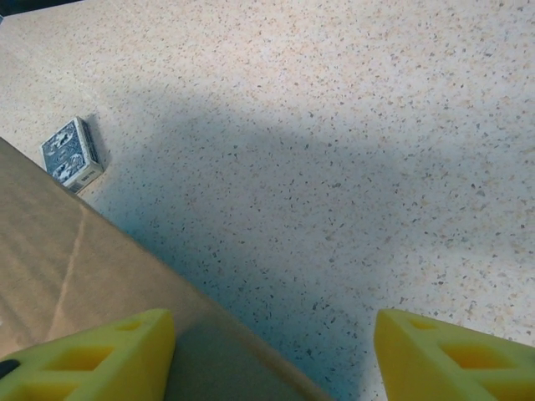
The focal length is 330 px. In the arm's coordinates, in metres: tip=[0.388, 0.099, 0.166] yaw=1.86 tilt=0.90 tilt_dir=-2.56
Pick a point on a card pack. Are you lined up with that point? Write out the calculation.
Card pack: pixel (71, 155)
Spot straight below the gripper: (349, 332)
Error right in the image ≈ -0.297 m
Error up in the image ≈ 0.195 m
Image right, in the arm's axes = (cos(yaw), sin(yaw)) = (cos(1.86), sin(1.86)) = (-0.285, 0.958)
Image up, in the arm's axes = (-sin(yaw), cos(yaw)) = (-0.958, -0.285)
Move = error right × image right + error up × image up = -0.297 × (-0.285, 0.958) + 0.195 × (-0.958, -0.285) = (-0.102, -0.340) m
New position = tip + move = (0.388, 0.099) + (-0.102, -0.340) = (0.286, -0.241) m
Distance to move = √((-0.102)² + (-0.340)²) = 0.355 m
Lined up (within 0.02 m)? 0.355 ≥ 0.02, so no
